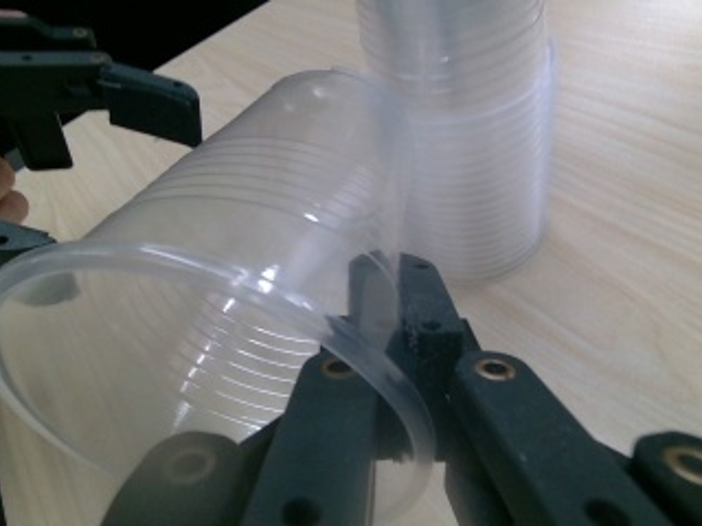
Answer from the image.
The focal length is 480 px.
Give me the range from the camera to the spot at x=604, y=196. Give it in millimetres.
Around 234 mm

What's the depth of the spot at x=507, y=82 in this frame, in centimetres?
Around 15.1 cm

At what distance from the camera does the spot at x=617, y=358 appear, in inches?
Around 7.2 in

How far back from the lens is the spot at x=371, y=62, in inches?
Around 6.6 in

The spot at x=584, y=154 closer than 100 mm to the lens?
No

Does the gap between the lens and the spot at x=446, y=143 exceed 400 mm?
No

